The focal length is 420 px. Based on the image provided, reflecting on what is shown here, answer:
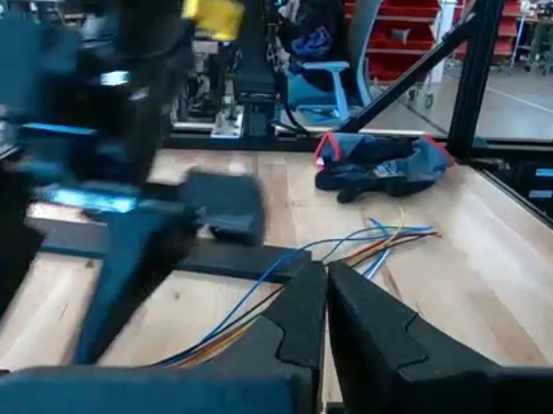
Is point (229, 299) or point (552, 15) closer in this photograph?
point (229, 299)

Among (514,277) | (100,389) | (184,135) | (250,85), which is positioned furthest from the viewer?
(184,135)

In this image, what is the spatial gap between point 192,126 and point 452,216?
20.00 inches

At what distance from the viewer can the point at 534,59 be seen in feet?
13.62

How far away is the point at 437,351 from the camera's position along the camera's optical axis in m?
0.06

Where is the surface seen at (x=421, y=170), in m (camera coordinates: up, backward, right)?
(0.056, -0.638, 0.221)

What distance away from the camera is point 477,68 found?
69.4cm

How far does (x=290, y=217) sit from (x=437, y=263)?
17.8 cm

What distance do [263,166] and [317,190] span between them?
120 millimetres

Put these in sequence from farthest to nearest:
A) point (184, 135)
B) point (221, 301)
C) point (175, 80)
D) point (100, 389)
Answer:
point (184, 135) > point (221, 301) > point (175, 80) > point (100, 389)

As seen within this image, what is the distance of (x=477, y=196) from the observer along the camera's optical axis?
598 millimetres

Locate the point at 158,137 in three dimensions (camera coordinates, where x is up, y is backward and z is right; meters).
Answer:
(0.036, -0.223, -0.061)

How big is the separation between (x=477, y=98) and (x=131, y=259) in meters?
0.70

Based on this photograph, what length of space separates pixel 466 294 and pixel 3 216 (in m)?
0.36

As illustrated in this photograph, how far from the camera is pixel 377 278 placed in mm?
406

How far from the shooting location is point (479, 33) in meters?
0.67

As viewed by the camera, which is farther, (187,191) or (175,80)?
(175,80)

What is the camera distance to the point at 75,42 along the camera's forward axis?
0.15 meters

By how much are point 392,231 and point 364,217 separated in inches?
1.75

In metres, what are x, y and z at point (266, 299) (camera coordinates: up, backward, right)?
(-0.081, -0.371, -0.009)

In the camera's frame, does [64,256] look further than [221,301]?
Yes

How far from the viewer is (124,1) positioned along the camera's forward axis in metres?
0.20

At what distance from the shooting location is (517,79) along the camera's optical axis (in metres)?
4.17
